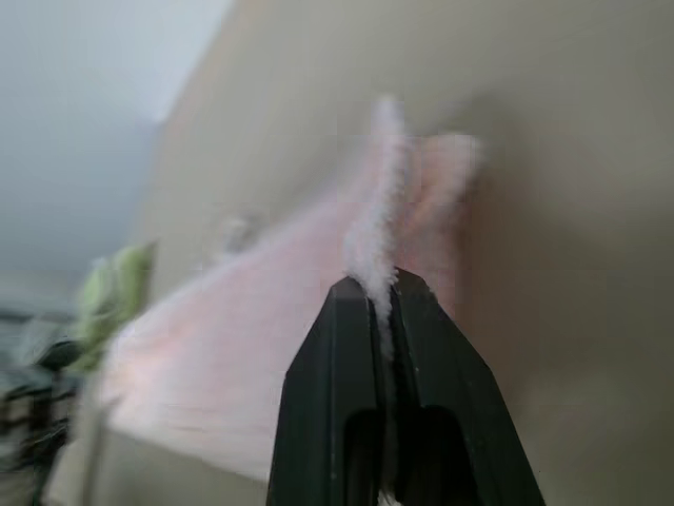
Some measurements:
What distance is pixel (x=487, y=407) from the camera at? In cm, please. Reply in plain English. Pixel (x=487, y=407) lies at roughly 6.1 centimetres from the camera.
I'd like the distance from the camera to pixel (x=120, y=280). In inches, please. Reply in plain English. The z-distance from the camera to pixel (x=120, y=280) is 19.7 inches.
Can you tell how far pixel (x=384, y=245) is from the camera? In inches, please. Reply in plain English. The estimated depth of pixel (x=384, y=245) from the camera is 3.5 inches.
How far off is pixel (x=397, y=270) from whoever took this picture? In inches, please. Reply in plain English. The distance from the camera to pixel (x=397, y=270) is 3.2 inches.
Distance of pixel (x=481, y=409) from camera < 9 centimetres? yes
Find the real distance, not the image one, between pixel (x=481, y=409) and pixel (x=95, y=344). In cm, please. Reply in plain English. The actual distance between pixel (x=481, y=409) and pixel (x=95, y=344) is close to 54.1 centimetres.
